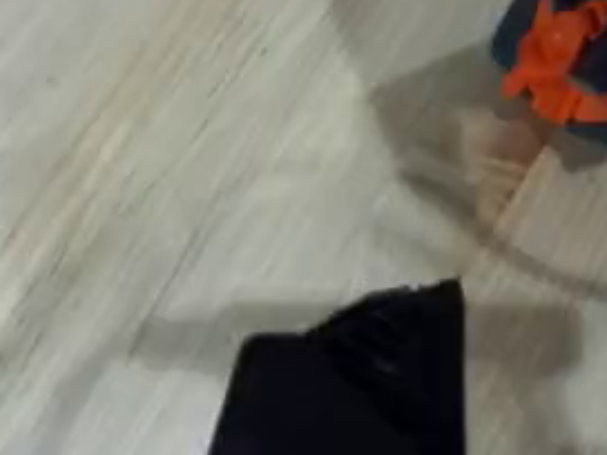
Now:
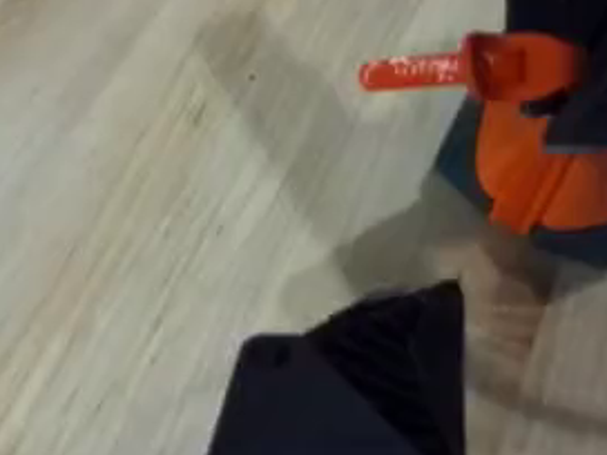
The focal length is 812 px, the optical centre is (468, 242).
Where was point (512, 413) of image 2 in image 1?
[481, 249]
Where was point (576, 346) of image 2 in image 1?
[551, 205]
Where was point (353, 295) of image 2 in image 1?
[369, 128]
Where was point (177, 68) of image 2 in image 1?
out of view
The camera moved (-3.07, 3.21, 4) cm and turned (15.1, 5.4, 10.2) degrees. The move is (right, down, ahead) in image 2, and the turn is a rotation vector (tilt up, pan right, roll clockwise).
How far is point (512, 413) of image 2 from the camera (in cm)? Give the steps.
Match in image 1: (481, 249)
Lens distortion: small
With the camera's turn undone = (481, 249) rotated by (-15.1, -5.4, -10.2) degrees = (424, 472)
Disparity in x = 424 − 512 = -88 px
Pixels from centre = 424 − 468 = -44 px
Depth = (focal length × move right − pixels from centre × move ahead) / disparity = (812 × (-3.07) − (-44) × 4) / (-88) = (-2492.84 − (-176)) / (-88) = -2316.84 / (-88) = 26.3 cm
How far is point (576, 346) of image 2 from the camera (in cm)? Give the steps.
Match in image 1: (551, 205)
Lens distortion: small
With the camera's turn undone = (551, 205) rotated by (-15.1, -5.4, -10.2) degrees = (486, 413)
Disparity in x = 486 − 576 = -90 px
Pixels from centre = 486 − 468 = 18 px
Depth = (focal length × move right − pixels from centre × move ahead) / disparity = (812 × (-3.07) − 18 × 4) / (-90) = (-2492.84 − 72) / (-90) = -2564.84 / (-90) = 28.5 cm
